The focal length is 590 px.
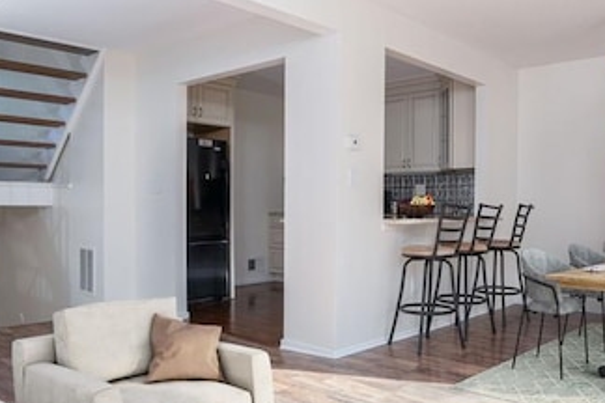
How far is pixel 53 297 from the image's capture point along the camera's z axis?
22.4ft

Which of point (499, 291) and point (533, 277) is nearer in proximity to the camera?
point (533, 277)

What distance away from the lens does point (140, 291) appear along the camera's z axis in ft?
20.2

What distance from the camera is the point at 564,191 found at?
6.29 metres

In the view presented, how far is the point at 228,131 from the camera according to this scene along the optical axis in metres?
7.52

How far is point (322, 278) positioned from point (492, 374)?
4.65ft

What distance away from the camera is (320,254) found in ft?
14.8

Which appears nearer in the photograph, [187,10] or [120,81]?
[187,10]

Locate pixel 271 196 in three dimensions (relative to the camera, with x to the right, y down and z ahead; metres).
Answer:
(-0.43, -0.06, 8.97)

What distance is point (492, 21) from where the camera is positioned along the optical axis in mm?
4989

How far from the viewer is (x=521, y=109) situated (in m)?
6.63

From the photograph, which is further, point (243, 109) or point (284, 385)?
point (243, 109)

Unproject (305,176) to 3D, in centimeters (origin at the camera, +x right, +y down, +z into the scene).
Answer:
(4, -19, 465)

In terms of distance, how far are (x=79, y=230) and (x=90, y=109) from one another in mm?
1257

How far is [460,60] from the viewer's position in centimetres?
563

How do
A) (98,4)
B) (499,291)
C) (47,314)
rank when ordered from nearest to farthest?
(98,4), (499,291), (47,314)

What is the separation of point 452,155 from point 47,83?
4493 mm

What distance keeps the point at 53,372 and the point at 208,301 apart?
185 inches

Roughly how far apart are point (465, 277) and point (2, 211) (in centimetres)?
586

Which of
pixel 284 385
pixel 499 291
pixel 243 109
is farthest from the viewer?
pixel 243 109

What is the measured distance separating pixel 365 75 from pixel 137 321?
2.71m

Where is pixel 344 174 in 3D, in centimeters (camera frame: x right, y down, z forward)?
(33, -20, 447)

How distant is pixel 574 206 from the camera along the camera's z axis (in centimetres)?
621
